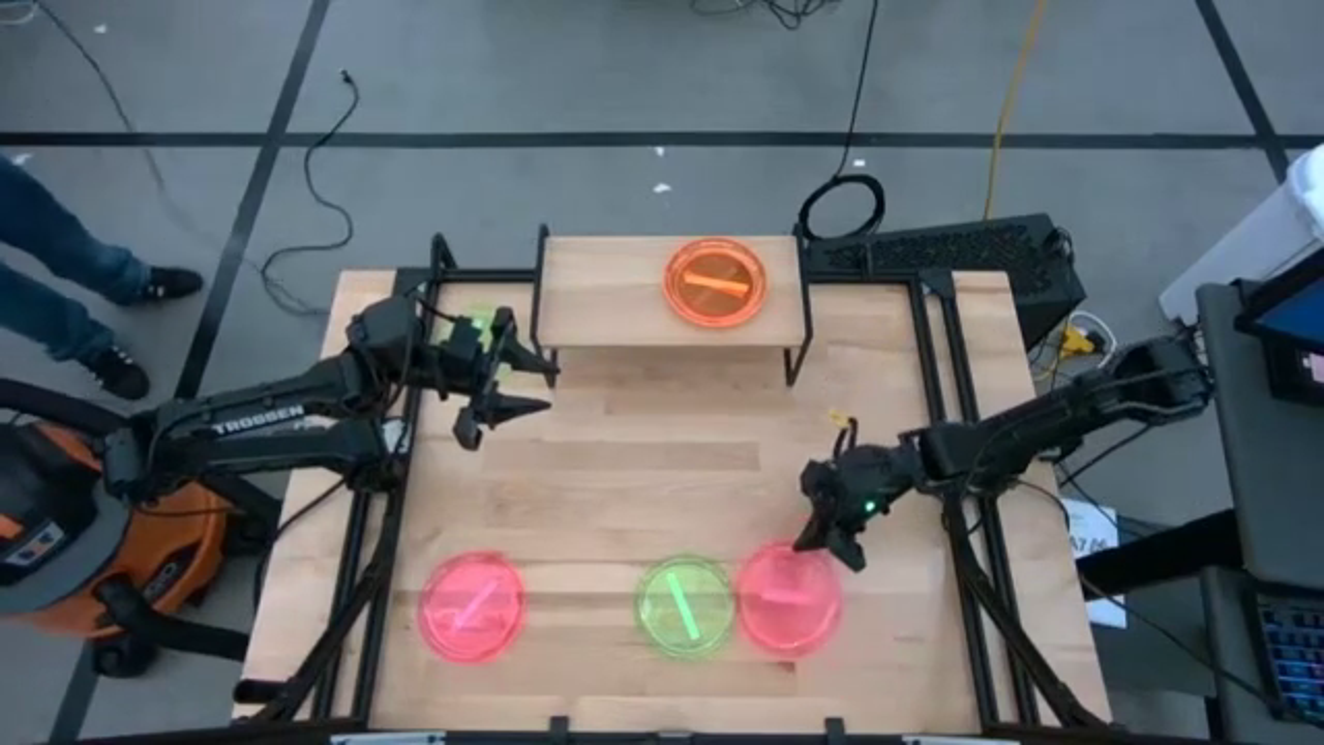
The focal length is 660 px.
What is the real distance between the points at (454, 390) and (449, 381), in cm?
2.2
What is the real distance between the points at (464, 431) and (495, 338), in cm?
14.4
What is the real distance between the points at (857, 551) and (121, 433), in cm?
86.7
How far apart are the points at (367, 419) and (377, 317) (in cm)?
26.3
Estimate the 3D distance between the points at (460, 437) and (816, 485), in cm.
44.5
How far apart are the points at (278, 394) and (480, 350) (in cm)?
23.2
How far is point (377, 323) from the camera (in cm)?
72.8
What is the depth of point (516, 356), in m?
0.82
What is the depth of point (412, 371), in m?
0.79
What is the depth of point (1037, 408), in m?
0.75
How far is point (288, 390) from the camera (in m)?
0.76
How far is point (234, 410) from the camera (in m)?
0.73
